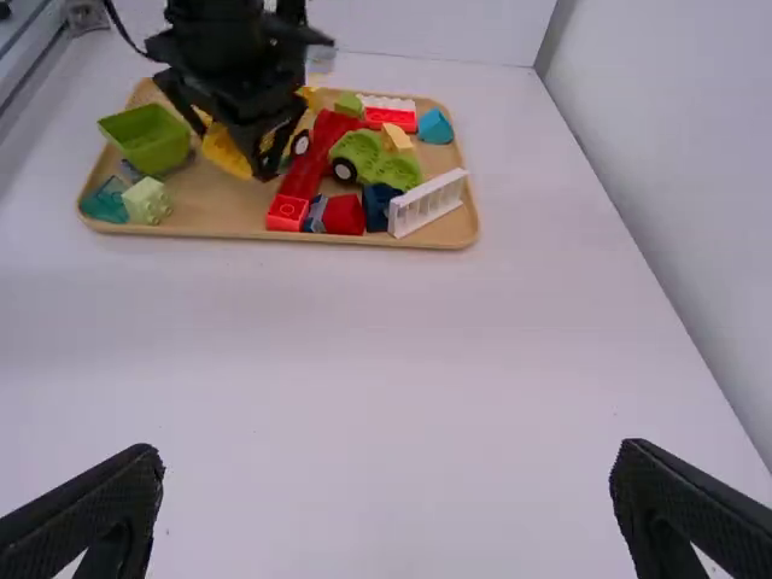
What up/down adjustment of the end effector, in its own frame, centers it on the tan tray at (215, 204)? down by 1.9 inches
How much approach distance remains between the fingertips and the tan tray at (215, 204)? 15.0 inches
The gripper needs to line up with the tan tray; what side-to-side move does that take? left by 6.7 inches
